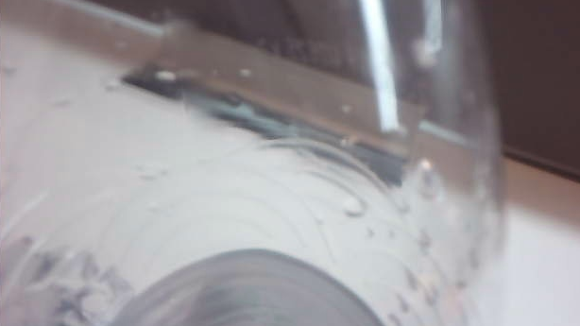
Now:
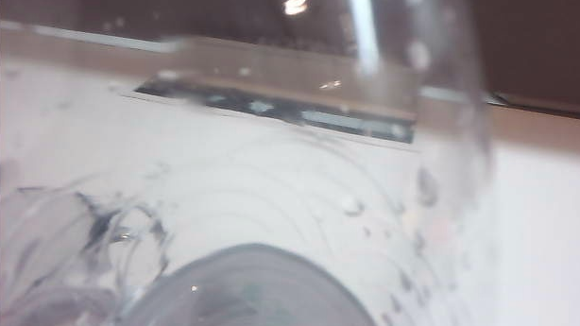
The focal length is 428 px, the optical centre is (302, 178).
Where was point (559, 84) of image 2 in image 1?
[553, 144]
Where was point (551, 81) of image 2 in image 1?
[545, 140]
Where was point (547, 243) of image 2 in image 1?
[519, 322]
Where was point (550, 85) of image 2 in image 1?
[544, 143]
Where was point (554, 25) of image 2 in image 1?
[560, 88]
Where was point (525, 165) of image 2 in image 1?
[508, 227]
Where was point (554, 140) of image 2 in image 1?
[538, 200]
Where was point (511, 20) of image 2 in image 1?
[519, 75]
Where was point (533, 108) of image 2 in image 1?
[523, 160]
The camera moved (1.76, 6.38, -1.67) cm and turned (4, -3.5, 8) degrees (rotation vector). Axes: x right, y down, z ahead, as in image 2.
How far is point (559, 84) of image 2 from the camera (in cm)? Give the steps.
Match in image 1: (553, 144)
Lens distortion: small
With the camera's turn undone = (553, 144) rotated by (-4, 3.5, -8) degrees = (582, 136)
Disparity in y = 136 - 84 = 52 px
Pixels from centre = 136 - 178 = -42 px
Depth = (focal length · move down - pixels from centre · move ahead) / disparity = (428 · 6.38 - (-42) · (-1.67)) / 52 = (2730.64 - 70.14) / 52 = 2660.5 / 52 = 51.2 cm
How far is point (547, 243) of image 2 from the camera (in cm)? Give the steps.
Match in image 1: (519, 322)
Lens distortion: small
With the camera's turn undone = (519, 322) rotated by (-4, 3.5, -8) degrees = (580, 326)
Disparity in y = 326 - 243 = 83 px
Pixels from centre = 326 - 178 = 148 px
Depth = (focal length · move down - pixels from centre · move ahead) / disparity = (428 · 6.38 - 148 · (-1.67)) / 83 = (2730.64 - (-247.16)) / 83 = 2977.8 / 83 = 35.9 cm
